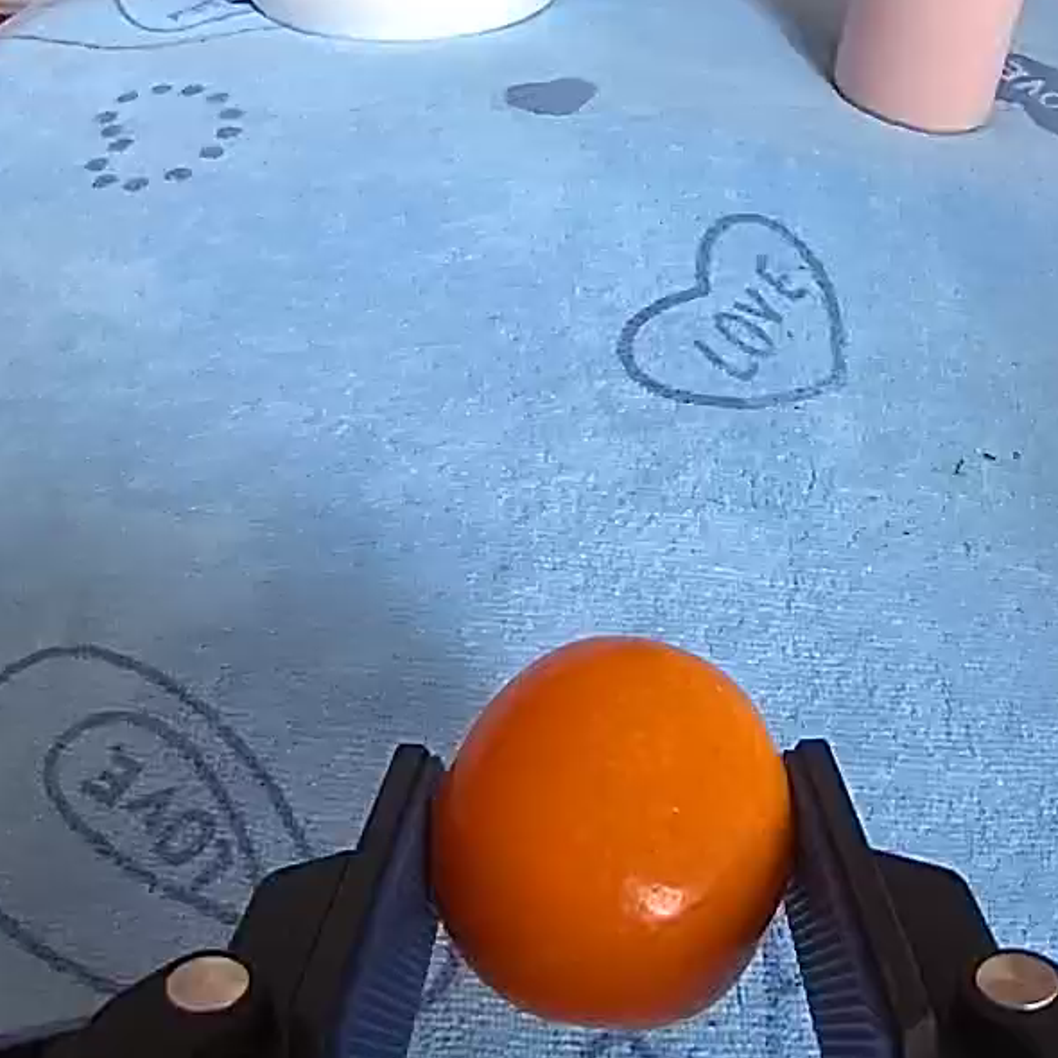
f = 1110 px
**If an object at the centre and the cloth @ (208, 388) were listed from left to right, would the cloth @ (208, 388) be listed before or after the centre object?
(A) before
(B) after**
A

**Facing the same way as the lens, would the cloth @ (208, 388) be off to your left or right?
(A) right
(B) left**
B

